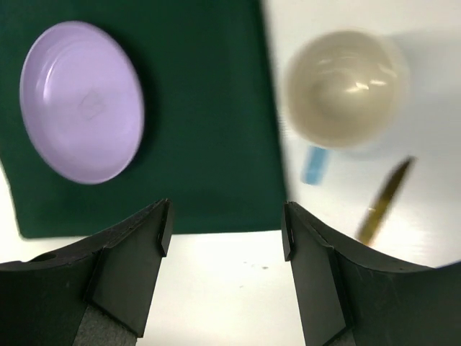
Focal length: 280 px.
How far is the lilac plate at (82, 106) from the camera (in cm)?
34.7
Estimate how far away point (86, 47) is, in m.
0.358
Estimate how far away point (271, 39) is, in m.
0.294
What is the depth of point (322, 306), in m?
0.084
